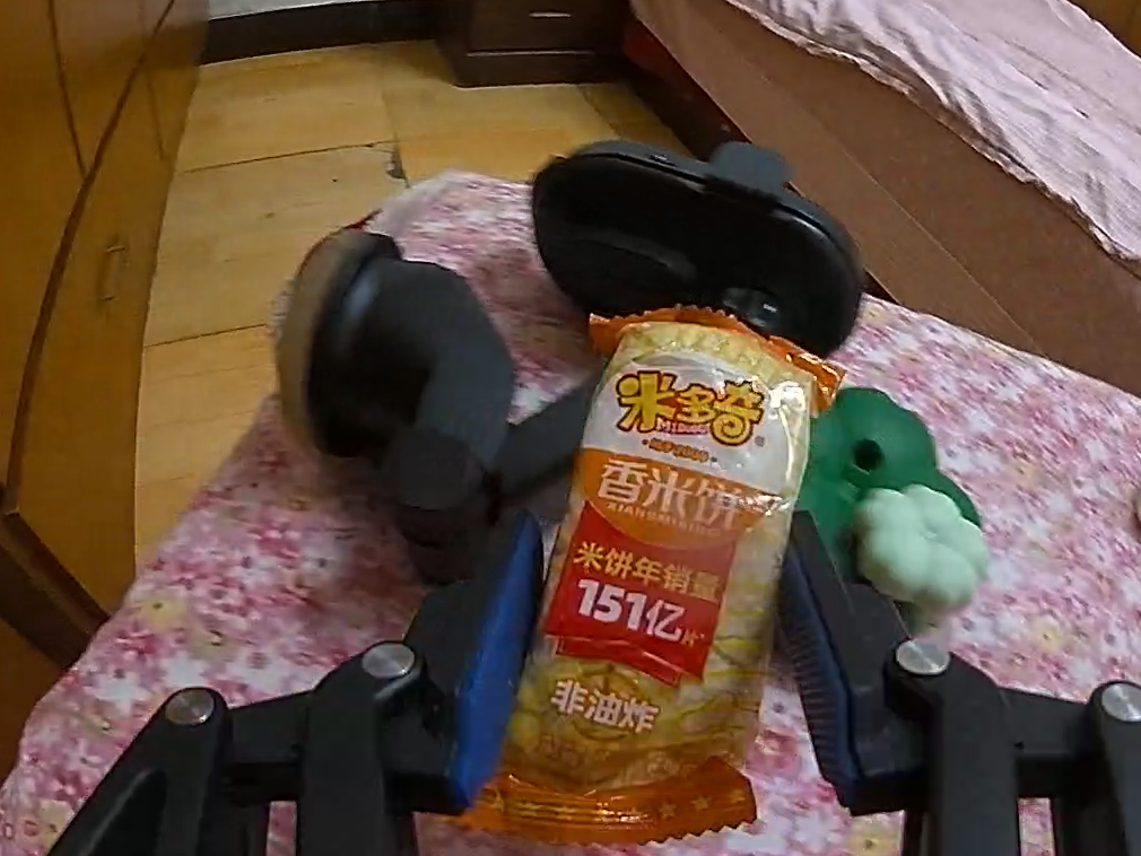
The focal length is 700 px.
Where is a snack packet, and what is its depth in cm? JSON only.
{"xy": [638, 697], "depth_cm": 9.2}
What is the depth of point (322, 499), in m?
0.17
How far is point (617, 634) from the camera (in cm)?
9.5
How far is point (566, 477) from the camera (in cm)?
15.4
